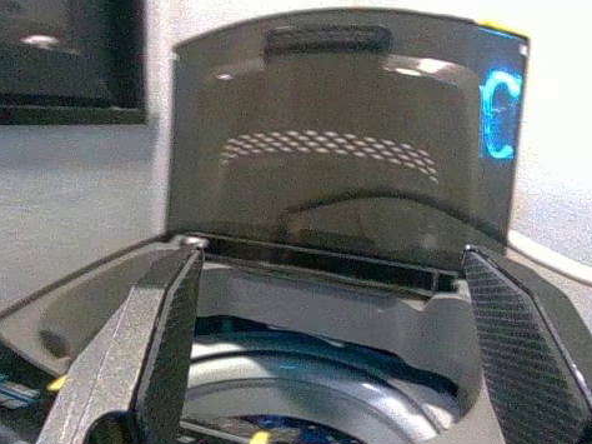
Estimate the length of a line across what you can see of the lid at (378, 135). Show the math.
True size ≈ 41.8 cm
Edges: (173, 113), (516, 150)
Apparent size = √((516 - 173)² + (150 - 113)²) = 345 px
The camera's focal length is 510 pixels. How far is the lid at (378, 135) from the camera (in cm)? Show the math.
Depth = focal length × true size / apparent size = 510 × 41.8 / 345 = 61.8 cm
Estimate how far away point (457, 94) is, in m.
0.520
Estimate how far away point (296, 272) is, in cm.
60.1
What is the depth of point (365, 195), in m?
0.579
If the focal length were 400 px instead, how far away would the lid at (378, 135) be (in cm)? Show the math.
Depth = focal length × true size / apparent size = 400 × 41.8 / 345 = 48.5 cm
